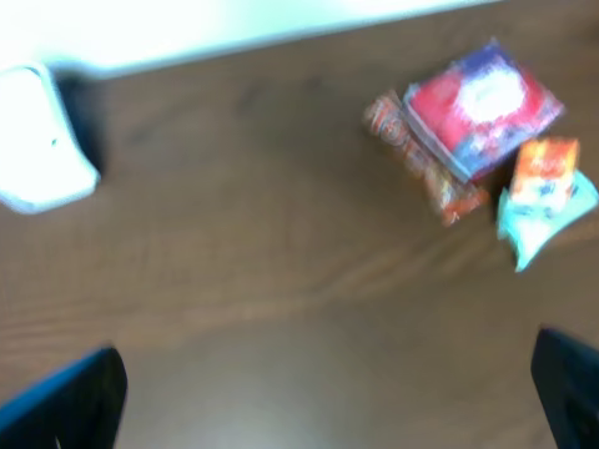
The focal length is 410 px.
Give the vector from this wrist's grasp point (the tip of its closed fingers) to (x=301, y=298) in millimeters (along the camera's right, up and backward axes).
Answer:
(-1, -44, -336)

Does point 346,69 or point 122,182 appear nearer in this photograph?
point 122,182

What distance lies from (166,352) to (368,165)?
30.1 cm

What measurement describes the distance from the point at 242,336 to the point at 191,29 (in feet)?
1.198

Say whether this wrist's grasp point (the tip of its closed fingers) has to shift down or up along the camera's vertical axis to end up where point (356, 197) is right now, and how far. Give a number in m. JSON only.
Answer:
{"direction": "up", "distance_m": 0.065}

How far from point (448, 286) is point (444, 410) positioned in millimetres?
124

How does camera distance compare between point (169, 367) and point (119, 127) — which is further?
point (119, 127)

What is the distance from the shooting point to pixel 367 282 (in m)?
0.432

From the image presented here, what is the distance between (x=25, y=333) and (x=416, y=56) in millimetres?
557

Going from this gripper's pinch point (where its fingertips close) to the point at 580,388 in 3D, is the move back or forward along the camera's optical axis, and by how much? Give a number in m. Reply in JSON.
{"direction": "back", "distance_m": 0.019}

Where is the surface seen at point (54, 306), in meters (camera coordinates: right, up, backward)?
(-0.260, -0.087, -0.439)

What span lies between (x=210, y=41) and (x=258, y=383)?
414mm

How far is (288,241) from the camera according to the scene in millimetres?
451

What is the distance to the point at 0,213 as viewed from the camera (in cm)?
47.4

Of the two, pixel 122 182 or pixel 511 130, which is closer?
pixel 511 130

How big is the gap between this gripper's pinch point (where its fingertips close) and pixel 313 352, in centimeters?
33.3

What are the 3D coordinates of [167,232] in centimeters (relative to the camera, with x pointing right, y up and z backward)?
(-14.7, -0.9, -46.0)

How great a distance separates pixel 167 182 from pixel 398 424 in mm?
360

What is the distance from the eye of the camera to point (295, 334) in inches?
16.51

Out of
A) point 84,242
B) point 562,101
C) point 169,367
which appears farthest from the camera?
point 562,101

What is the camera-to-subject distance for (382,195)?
46.3 cm

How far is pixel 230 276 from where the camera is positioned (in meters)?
0.441

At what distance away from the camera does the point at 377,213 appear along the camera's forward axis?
1.497 feet

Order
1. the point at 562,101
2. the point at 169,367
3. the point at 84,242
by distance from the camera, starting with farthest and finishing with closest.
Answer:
the point at 562,101 → the point at 84,242 → the point at 169,367

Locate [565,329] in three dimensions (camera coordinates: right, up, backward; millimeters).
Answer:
(278, -110, -408)

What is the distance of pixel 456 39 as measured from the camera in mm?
527

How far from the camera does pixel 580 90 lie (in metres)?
0.496
